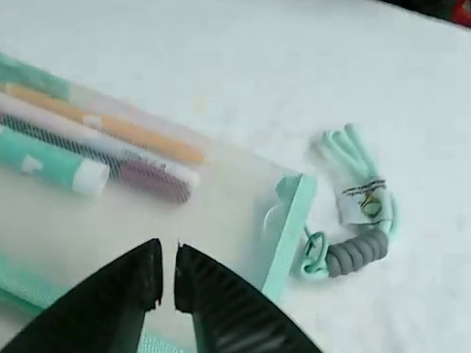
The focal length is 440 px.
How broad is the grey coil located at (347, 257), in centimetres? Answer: 1.5 cm or so.
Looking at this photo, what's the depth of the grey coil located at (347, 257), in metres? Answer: Maybe 0.226 m.
